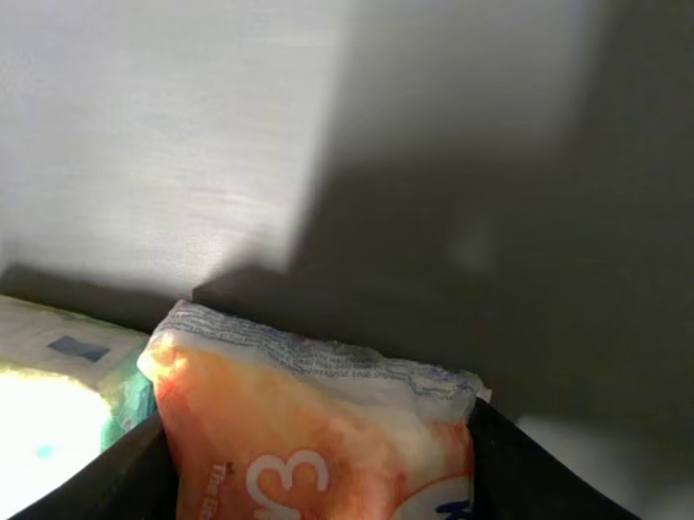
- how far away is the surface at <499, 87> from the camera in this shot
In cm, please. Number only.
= 8.2
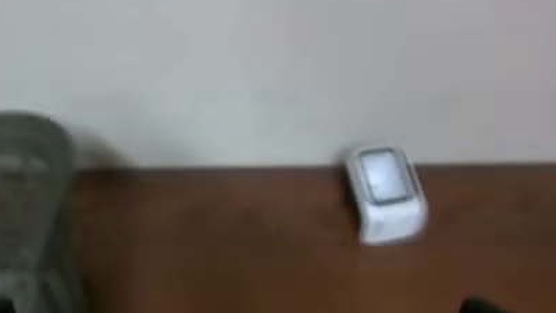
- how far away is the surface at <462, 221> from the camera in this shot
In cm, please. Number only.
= 72.0
